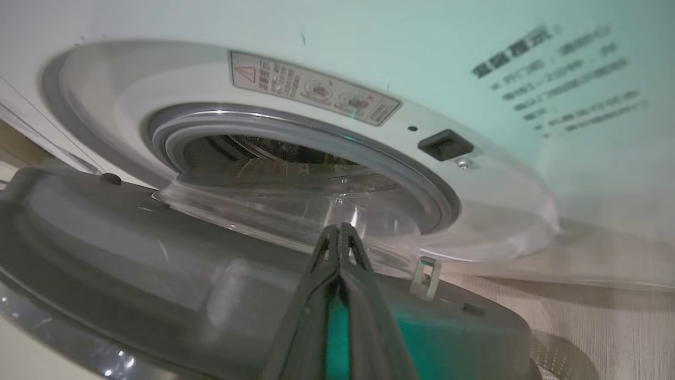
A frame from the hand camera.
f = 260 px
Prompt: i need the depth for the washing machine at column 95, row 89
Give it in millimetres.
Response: 153

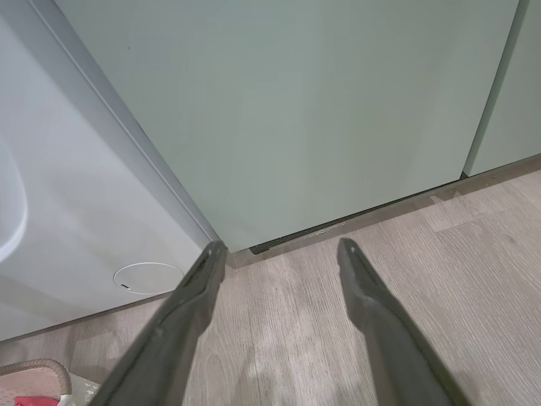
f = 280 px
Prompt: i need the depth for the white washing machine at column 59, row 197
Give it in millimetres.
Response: 311

